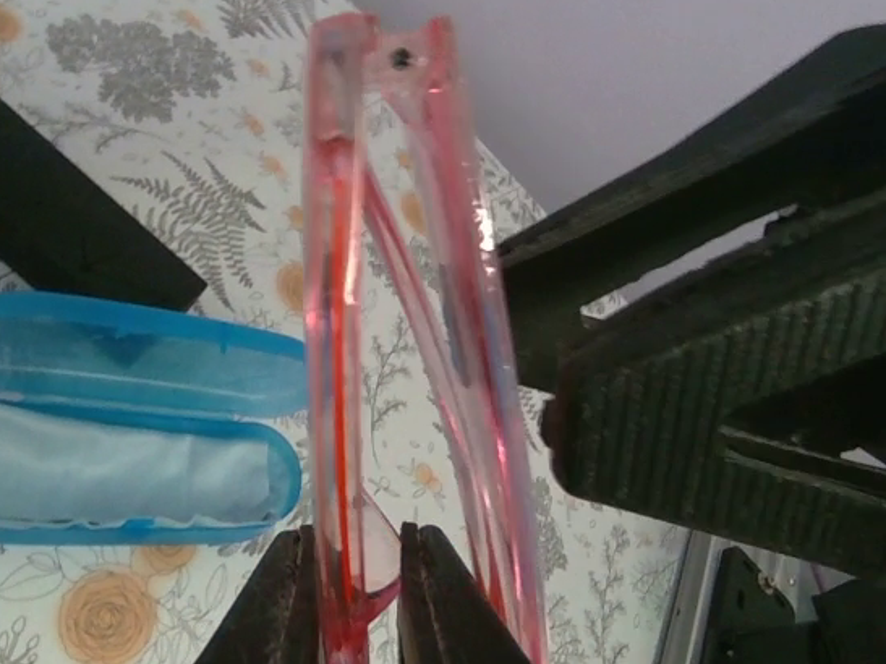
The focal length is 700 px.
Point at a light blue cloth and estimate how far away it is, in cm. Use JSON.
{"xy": [39, 468], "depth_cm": 28.9}
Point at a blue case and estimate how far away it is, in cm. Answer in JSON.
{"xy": [96, 361], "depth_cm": 29.4}
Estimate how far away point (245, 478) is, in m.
0.340
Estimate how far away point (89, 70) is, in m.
0.426
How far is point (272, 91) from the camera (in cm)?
51.3
